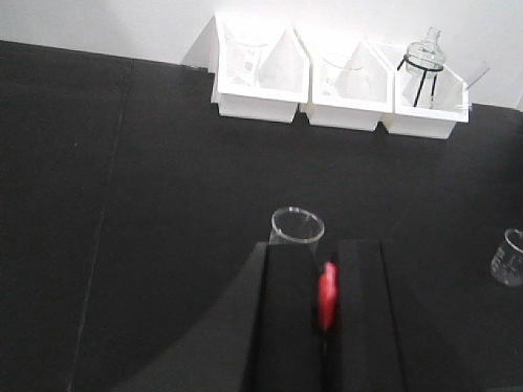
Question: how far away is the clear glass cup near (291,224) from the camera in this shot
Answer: 57.4 cm

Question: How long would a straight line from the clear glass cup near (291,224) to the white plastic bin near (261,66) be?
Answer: 53.0 cm

